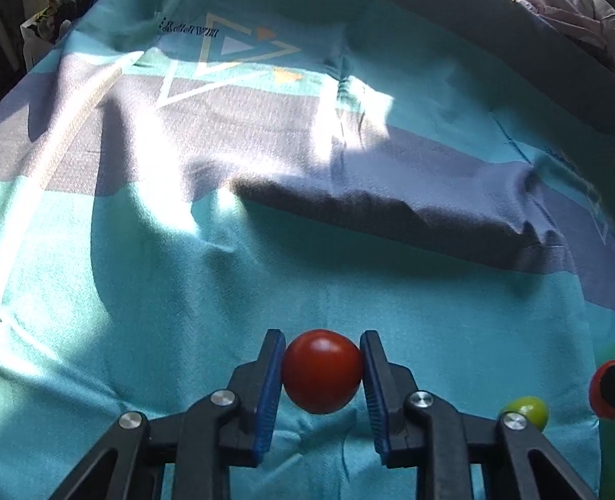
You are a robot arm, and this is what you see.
**Question:** The surface at (153, 111) — depth? Roughly is fine. Tell me briefly.
**Answer:** Roughly 23 cm.

**Question:** Between the red tomato at (321, 370) and the surface at (306, 210), what's the distance? Roughly is fine. Tell me briefly.
**Answer:** It's about 11 cm.

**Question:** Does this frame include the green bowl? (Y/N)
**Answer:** N

